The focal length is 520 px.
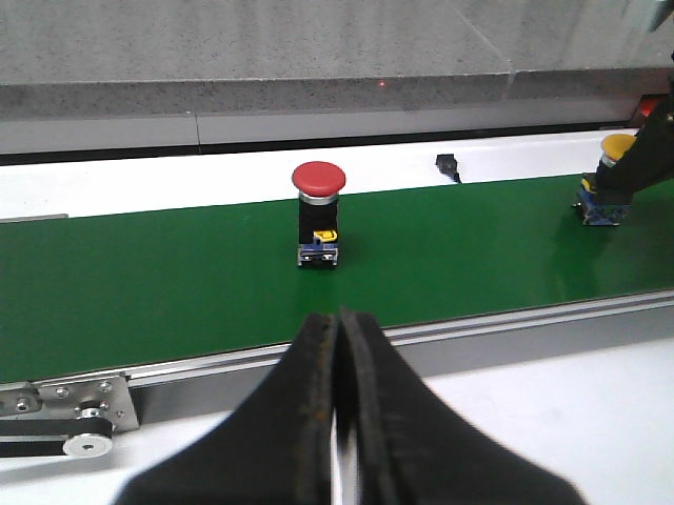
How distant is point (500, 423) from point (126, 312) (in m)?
0.28

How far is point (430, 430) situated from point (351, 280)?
12.53 inches

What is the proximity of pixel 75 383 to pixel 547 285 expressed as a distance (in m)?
0.33

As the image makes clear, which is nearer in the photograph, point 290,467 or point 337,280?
point 290,467

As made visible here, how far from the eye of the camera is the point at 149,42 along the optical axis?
605 mm

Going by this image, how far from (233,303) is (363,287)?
0.313 ft

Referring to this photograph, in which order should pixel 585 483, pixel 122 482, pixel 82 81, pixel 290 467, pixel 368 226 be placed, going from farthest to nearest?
pixel 82 81 > pixel 368 226 > pixel 585 483 > pixel 122 482 > pixel 290 467

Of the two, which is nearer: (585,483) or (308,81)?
(585,483)

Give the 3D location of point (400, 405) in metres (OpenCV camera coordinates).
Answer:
(0.009, 0.026, 0.077)

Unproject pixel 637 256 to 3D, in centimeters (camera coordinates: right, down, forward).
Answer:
(24.4, 2.2, 42.4)

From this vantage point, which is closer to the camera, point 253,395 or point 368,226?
point 253,395

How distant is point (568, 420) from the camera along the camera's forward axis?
391 mm

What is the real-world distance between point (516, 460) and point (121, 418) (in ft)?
1.12

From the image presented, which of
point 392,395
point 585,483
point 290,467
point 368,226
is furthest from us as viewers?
point 368,226

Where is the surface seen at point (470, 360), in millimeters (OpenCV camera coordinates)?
(109, 108, 426)

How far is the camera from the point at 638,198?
484 millimetres

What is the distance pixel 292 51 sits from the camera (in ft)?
2.03

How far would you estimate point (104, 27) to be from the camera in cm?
62.6

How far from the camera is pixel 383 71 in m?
0.60

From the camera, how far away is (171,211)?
430mm

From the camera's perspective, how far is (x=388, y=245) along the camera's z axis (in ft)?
1.38

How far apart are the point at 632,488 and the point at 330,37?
1.843ft

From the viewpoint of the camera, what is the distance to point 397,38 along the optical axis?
2.206 ft
